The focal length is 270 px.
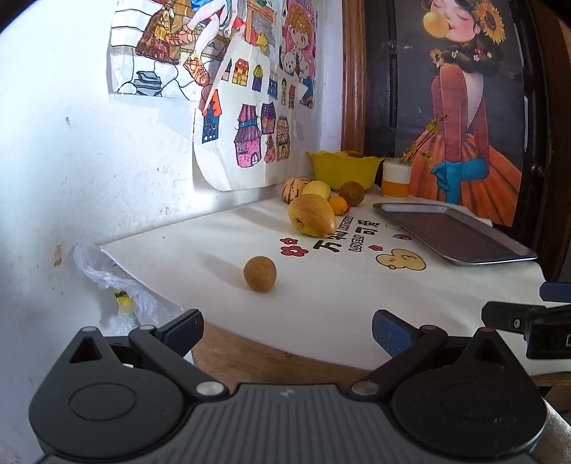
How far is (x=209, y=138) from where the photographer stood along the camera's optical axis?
1.116 feet

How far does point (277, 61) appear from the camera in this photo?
45.8 centimetres

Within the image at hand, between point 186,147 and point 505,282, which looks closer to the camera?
point 505,282

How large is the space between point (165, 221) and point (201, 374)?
0.902 ft

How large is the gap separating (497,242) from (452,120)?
722 millimetres

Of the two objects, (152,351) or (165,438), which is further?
(152,351)

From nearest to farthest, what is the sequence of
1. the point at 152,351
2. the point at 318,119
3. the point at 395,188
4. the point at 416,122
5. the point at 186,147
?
the point at 152,351 → the point at 186,147 → the point at 395,188 → the point at 318,119 → the point at 416,122

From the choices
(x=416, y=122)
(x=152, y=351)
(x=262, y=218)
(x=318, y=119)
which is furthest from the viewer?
(x=416, y=122)

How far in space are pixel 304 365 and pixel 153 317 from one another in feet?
0.40

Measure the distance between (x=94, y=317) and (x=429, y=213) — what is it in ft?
1.98

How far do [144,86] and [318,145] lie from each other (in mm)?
662

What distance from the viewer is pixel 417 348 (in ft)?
0.25

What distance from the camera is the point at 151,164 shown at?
0.26 metres

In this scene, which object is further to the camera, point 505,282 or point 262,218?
point 262,218

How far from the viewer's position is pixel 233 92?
1.164ft

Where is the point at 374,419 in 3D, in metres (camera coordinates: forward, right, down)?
(0.047, 0.019, 0.038)

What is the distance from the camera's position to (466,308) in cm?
19.0

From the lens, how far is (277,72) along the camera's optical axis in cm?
45.8

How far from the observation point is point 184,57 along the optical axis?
0.828 ft

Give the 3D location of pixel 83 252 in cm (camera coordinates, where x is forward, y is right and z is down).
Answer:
(18.2, -17.9, 0.4)

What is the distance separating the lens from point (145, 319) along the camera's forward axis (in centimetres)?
18.3

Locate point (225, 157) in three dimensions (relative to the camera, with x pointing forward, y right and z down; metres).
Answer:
(0.379, -0.095, -0.136)

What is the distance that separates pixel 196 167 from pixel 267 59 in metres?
0.27
